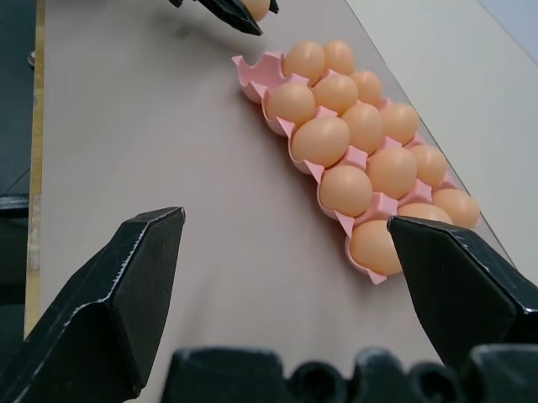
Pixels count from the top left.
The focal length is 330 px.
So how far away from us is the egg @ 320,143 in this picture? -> 0.248 m, roughly.
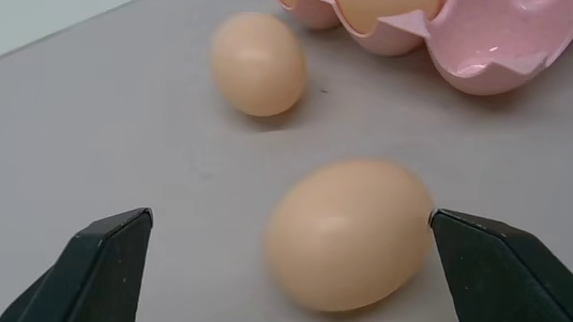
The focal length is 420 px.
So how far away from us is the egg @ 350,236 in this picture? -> 0.100 m, roughly.
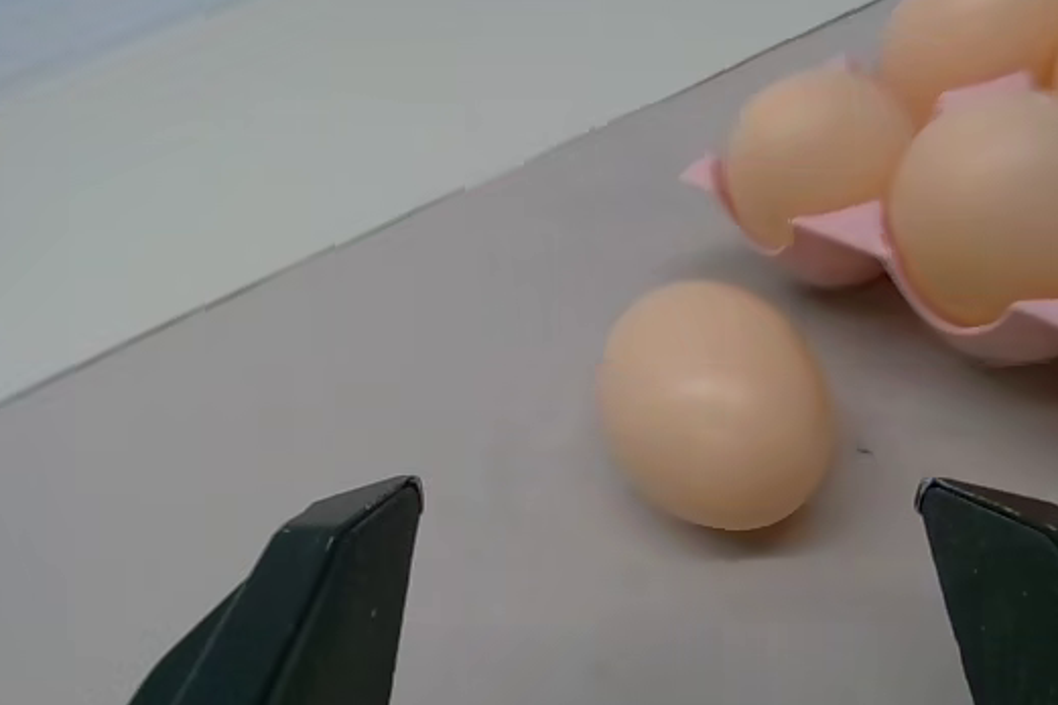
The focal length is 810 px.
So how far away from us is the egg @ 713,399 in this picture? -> 0.126 m, roughly.
